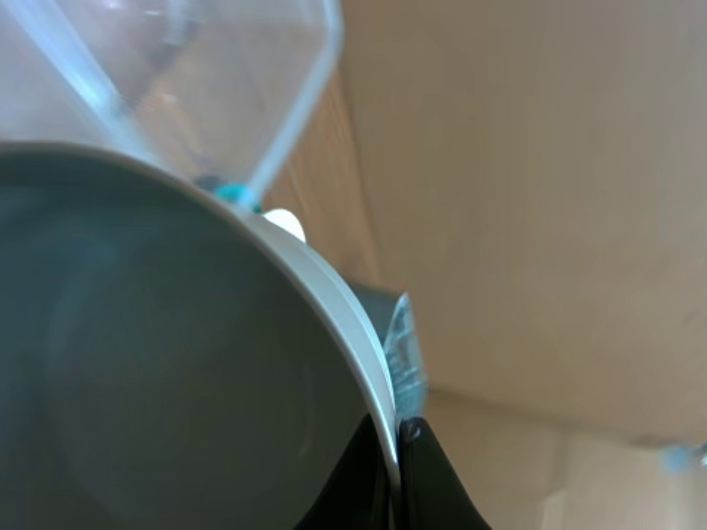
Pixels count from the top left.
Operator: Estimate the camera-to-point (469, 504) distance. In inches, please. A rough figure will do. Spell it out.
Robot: two inches
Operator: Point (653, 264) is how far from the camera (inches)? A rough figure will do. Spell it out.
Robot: twenty-six inches
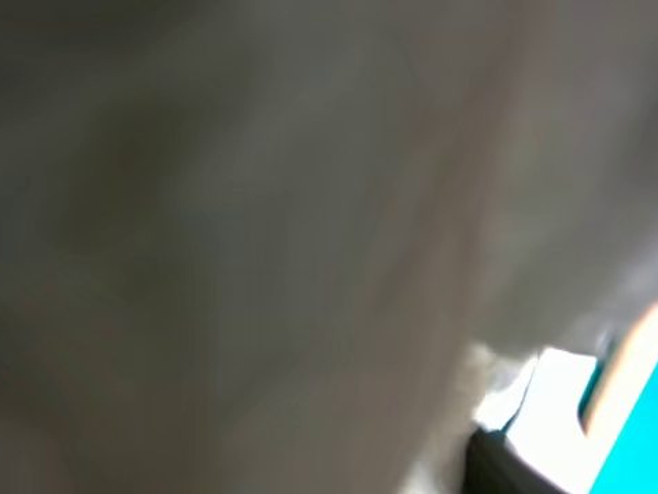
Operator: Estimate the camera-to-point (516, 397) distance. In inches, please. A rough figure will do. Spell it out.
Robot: four inches
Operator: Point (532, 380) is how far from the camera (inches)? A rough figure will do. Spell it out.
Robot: four inches
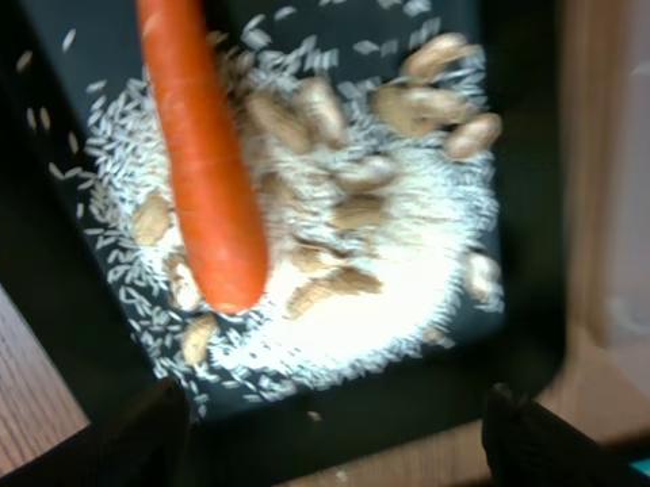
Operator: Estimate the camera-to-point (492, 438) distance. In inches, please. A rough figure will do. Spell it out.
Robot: four inches
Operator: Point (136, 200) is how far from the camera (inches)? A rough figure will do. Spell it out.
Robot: seven inches
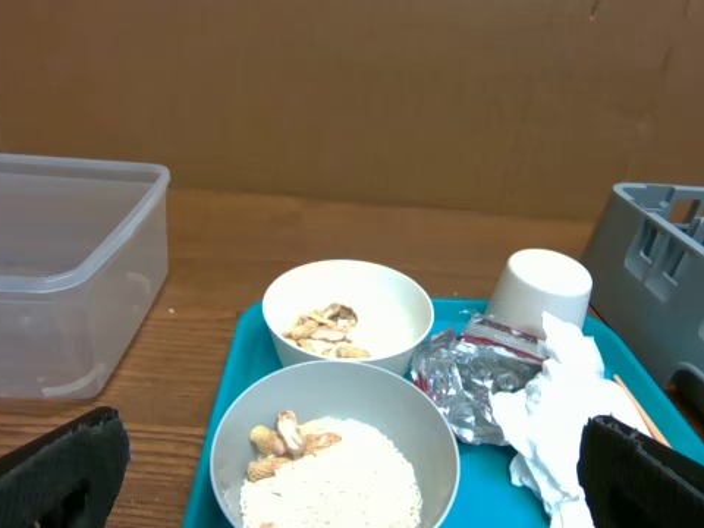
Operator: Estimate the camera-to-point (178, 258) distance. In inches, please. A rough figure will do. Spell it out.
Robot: eighteen inches
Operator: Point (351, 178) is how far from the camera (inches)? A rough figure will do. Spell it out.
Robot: twenty-four inches
